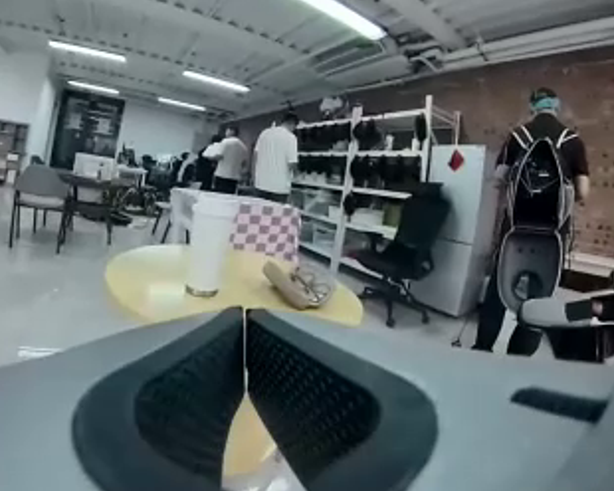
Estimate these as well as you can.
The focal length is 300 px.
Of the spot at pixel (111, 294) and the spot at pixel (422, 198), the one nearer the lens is the spot at pixel (111, 294).
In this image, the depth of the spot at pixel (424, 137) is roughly 2.8 meters.
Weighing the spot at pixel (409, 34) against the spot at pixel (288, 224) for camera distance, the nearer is the spot at pixel (288, 224).
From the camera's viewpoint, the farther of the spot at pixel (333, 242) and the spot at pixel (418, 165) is the spot at pixel (333, 242).
